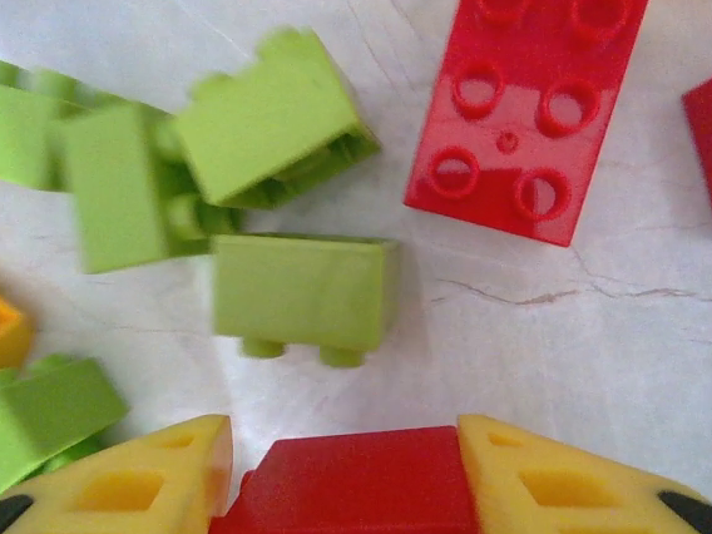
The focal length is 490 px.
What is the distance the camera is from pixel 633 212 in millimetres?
106

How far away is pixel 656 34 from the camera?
4.03 inches

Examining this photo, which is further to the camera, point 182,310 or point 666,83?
point 182,310

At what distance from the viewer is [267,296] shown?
89mm

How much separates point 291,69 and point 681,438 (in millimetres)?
110

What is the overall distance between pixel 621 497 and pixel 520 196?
0.049 metres

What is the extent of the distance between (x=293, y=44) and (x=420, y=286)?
0.059 m

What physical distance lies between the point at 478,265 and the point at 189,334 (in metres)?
0.075

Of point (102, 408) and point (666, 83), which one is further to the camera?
point (102, 408)

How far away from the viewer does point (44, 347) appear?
0.137m

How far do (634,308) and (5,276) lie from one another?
16.4 centimetres

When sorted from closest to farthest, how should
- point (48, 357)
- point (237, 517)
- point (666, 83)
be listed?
point (237, 517) < point (666, 83) < point (48, 357)

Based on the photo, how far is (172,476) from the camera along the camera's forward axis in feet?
0.221

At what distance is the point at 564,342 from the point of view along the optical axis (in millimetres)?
111

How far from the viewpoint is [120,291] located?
0.131 meters

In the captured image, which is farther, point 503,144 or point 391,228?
point 391,228

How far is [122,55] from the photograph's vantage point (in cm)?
12.5

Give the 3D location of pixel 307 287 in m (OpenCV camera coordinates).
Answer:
(-0.009, 0.004, 0.087)

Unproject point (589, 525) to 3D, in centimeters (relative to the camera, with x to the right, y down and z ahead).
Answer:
(2.7, 3.0, 5.8)

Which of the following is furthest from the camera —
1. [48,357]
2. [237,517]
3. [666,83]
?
[48,357]

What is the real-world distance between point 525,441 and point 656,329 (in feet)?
0.159

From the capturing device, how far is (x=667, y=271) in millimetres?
106

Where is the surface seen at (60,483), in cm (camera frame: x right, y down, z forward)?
(-4.0, 2.9, 6.5)
